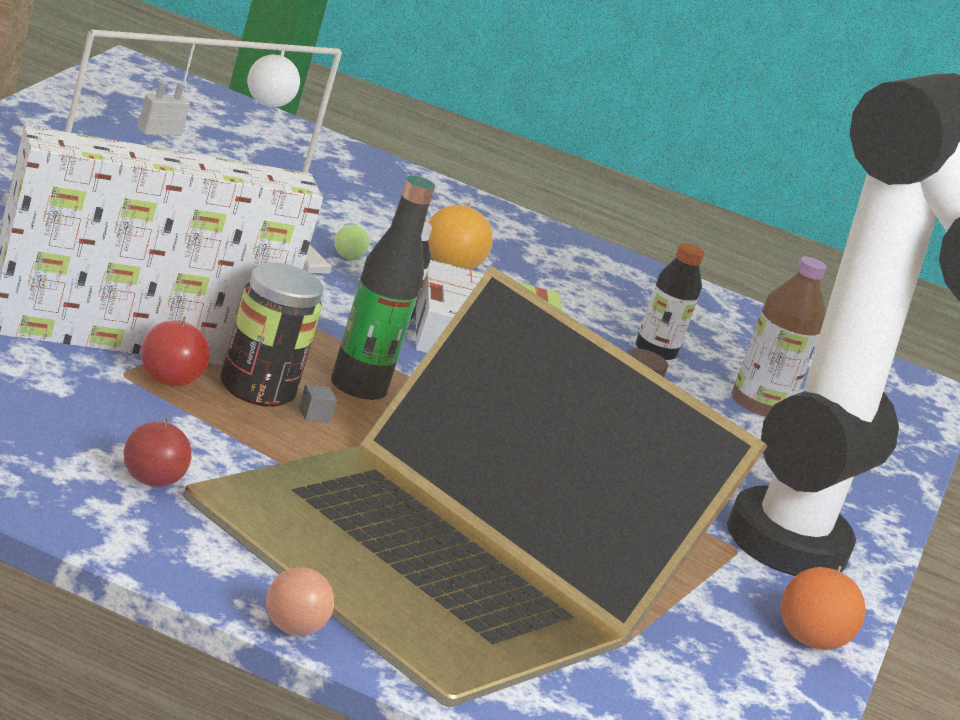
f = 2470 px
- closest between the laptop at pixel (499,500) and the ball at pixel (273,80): laptop
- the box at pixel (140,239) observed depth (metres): 2.38
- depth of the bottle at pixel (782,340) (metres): 2.72
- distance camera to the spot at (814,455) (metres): 2.38
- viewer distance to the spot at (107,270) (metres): 2.39
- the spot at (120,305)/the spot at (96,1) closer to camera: spot at (120,305)
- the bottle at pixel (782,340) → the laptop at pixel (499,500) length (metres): 0.55
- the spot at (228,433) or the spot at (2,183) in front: spot at (228,433)
